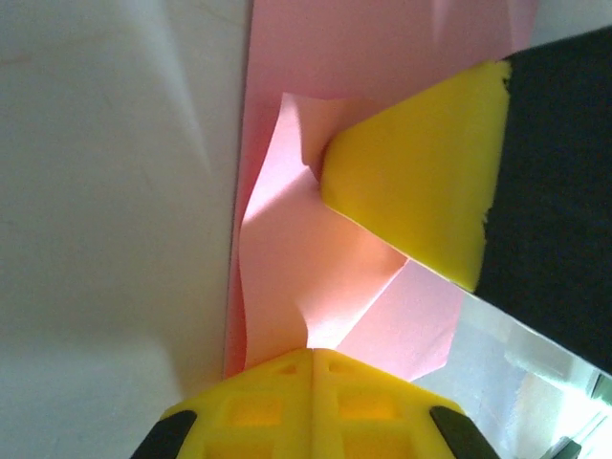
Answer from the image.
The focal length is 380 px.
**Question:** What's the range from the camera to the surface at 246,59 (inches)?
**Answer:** 2.6

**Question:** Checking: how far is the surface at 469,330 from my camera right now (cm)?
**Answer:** 15.8

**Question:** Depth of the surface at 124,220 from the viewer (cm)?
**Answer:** 6.3

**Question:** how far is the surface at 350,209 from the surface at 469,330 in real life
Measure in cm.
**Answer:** 11.3

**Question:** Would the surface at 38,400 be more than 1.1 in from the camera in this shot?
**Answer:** yes

